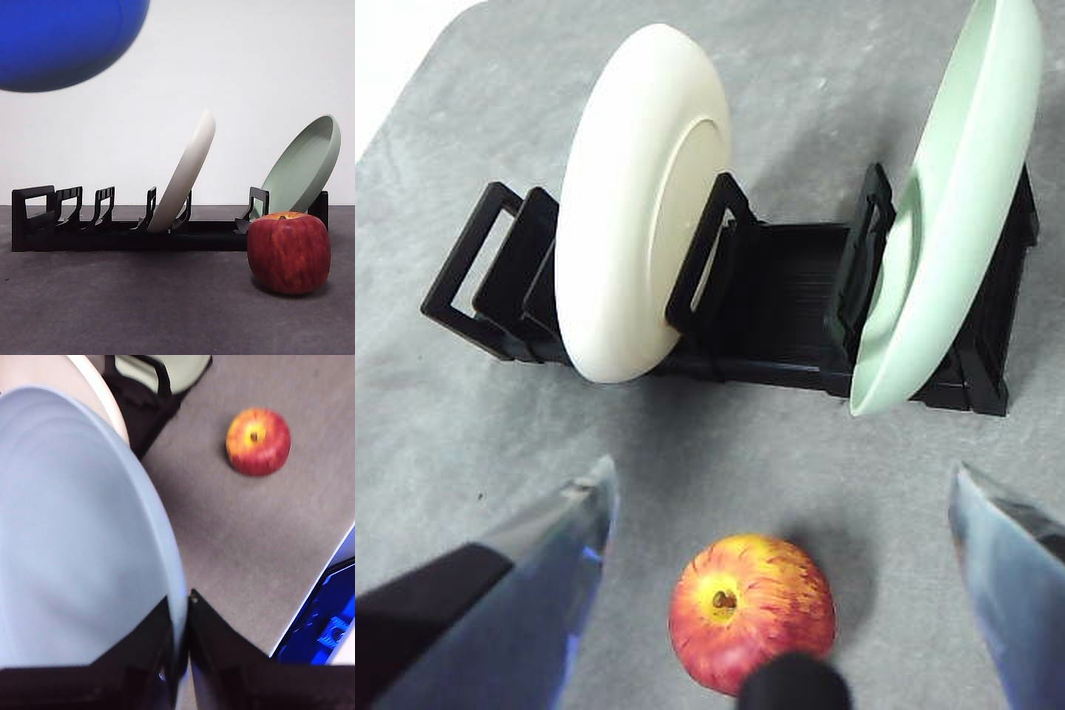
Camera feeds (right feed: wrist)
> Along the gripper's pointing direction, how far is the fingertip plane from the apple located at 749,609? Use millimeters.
112
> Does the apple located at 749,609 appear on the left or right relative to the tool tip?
left
